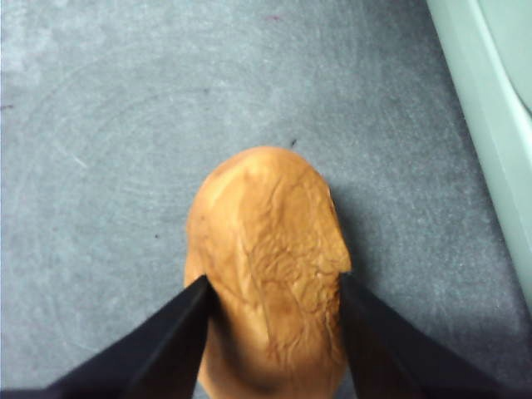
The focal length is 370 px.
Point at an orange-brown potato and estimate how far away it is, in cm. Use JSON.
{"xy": [267, 244], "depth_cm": 10.9}
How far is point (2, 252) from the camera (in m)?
0.169
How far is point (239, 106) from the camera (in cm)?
17.9
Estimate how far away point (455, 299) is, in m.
0.151
